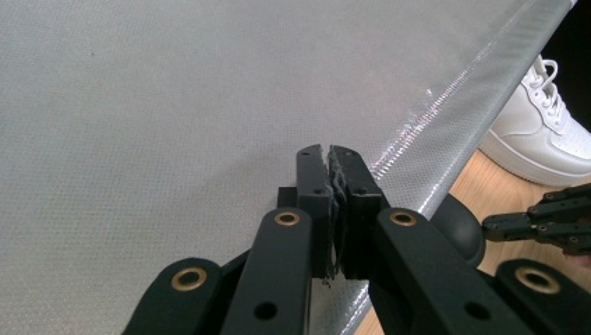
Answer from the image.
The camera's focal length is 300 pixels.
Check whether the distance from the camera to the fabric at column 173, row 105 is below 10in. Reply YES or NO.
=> YES.
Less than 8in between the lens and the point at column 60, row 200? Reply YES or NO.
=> YES.
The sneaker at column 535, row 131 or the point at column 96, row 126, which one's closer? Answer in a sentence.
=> In this photo, of the point at column 96, row 126 and the sneaker at column 535, row 131, the one closer to the camera is the point at column 96, row 126.
